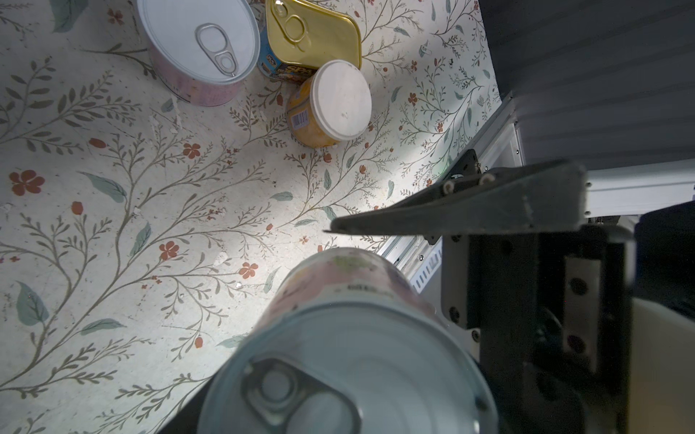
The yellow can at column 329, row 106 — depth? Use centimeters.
21.9
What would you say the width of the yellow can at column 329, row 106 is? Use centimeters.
9.0
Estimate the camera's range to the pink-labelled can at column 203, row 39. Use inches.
6.8
